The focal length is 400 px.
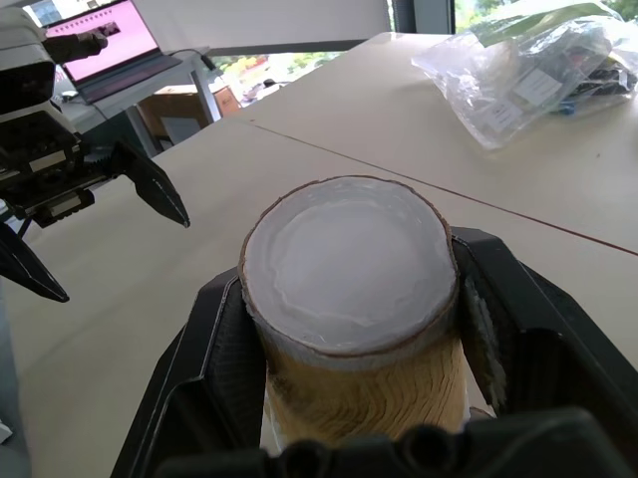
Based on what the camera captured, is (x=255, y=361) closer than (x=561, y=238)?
Yes

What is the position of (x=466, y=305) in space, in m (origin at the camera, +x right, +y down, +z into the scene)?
(0.029, 0.013, 0.074)

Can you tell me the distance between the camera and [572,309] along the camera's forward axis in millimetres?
62

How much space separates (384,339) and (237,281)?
3.5cm

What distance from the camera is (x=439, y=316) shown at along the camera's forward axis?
2.74 inches

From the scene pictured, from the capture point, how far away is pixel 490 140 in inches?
15.87

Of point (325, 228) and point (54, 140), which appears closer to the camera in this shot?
point (325, 228)

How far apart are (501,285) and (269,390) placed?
57 mm

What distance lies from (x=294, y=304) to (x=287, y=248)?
1.5 cm

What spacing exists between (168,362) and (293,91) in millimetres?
679

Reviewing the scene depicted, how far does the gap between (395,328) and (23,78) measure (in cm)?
23.4

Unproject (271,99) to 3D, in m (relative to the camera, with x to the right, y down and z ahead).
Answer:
(-0.073, -0.240, 0.675)

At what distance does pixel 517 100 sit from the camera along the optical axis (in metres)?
0.41

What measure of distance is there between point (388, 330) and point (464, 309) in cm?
1.7

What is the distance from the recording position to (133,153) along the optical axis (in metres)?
0.26

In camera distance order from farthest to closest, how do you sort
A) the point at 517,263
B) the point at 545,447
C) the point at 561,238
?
the point at 561,238 > the point at 517,263 > the point at 545,447

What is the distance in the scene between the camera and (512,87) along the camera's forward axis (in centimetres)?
41.7

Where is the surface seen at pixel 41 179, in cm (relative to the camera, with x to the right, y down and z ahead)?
(-16.3, -3.5, 23.3)

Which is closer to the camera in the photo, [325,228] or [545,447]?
[545,447]

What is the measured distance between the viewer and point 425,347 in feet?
0.23

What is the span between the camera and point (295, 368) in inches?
2.96

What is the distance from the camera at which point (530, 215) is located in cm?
32.2

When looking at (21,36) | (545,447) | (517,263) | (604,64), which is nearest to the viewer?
(545,447)
